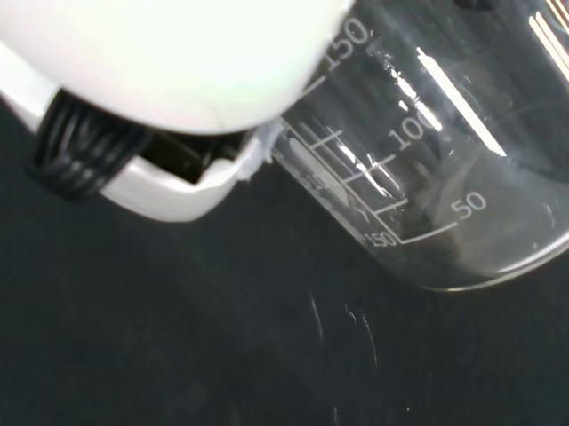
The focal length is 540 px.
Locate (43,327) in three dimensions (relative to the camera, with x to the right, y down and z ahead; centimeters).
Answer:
(-9.4, 4.4, 21.2)

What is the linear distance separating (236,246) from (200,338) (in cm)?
4.5

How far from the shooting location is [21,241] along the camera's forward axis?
0.690 feet

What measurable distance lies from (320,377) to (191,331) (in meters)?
0.074

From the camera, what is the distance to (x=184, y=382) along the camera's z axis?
23.9 cm

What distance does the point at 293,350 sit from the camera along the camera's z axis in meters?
0.267

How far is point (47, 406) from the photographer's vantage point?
0.212 metres

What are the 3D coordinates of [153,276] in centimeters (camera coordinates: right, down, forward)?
(-5.8, 2.7, 23.5)

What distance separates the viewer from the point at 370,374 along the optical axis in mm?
289

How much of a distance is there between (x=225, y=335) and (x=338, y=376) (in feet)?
0.222

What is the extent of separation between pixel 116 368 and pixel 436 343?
0.591 feet

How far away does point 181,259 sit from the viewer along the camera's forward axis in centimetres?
24.1

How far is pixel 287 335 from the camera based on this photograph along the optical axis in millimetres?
266

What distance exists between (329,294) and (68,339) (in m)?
0.125

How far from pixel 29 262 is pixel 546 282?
1.031ft

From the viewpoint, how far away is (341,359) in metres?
0.281

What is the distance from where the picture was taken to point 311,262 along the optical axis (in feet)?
0.902

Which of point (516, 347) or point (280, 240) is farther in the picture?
point (516, 347)

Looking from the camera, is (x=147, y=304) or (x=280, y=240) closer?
(x=147, y=304)

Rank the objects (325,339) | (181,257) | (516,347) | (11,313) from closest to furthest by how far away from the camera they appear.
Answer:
(11,313), (181,257), (325,339), (516,347)

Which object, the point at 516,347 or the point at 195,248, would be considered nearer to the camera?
the point at 195,248

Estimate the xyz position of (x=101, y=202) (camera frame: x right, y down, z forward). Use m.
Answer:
(-0.077, -0.005, 0.226)

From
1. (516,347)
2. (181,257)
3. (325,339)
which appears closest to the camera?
(181,257)
